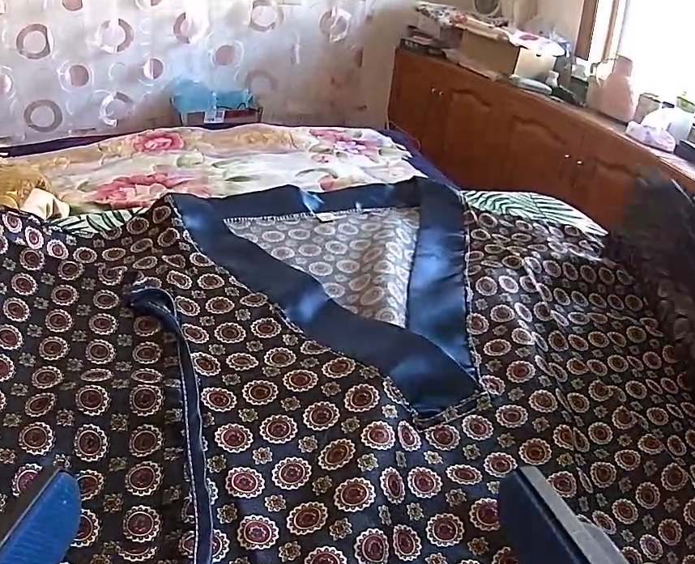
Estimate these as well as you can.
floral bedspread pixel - (219, 163)
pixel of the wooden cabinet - (526, 131)
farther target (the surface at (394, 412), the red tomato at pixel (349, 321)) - Not in this picture.
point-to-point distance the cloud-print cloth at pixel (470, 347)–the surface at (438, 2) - Not in the image.
